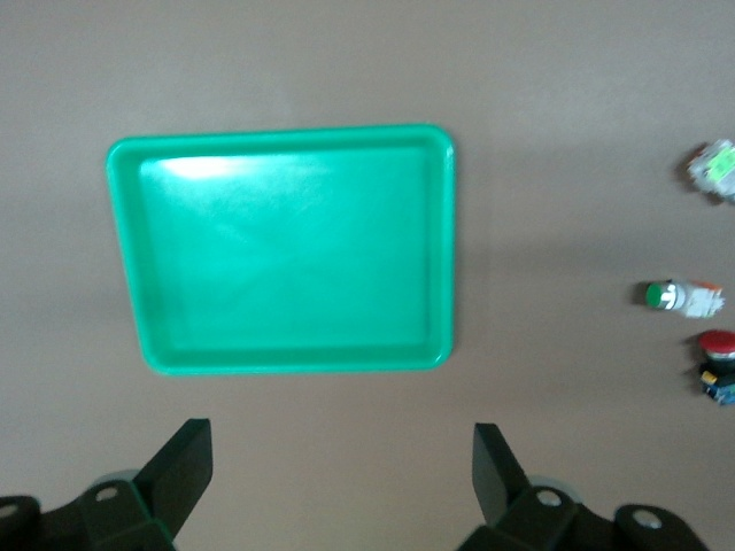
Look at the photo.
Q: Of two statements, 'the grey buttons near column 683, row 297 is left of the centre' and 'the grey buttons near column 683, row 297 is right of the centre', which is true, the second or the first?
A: the second
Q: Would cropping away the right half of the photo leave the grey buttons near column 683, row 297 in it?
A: no
